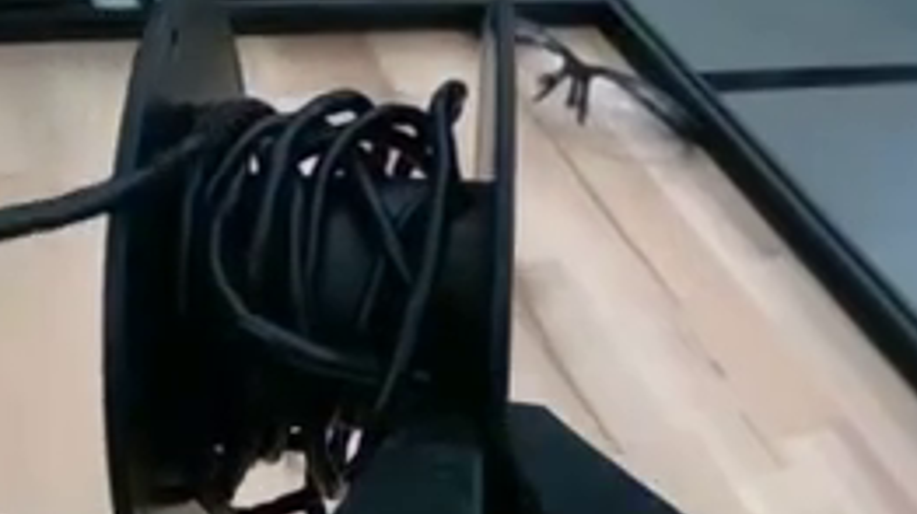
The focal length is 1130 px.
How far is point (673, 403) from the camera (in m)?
0.501
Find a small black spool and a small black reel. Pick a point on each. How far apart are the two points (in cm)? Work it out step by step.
Small black spool: at (190, 407), depth ~ 12.3 cm
Small black reel: at (246, 344), depth ~ 11.9 cm
Gap in the image plane ~ 1.0 cm
Depth gap = 12.3 - 11.9 = 0.4 cm
Distance = sqrt(gap in the image plane**2 + depth gap**2) = sqrt(1.0**2 + 0.4**2) = 1.1 cm
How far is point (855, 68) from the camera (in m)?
2.529
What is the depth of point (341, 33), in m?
0.644
